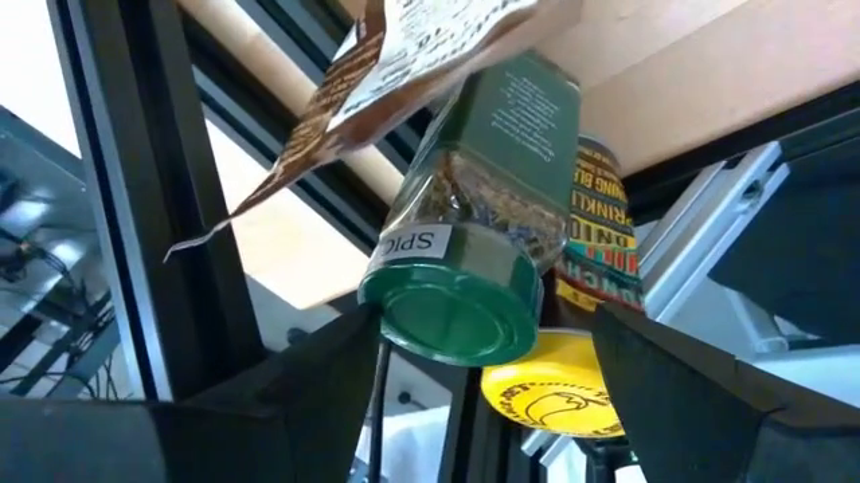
[request] What 3D move, in the hand's own frame, puts the fingertips on the green-lidded jar near <473, 242>? Measure in m. No need to be exact.
[reply] left 0.00 metres; up 0.02 metres; back 0.00 metres
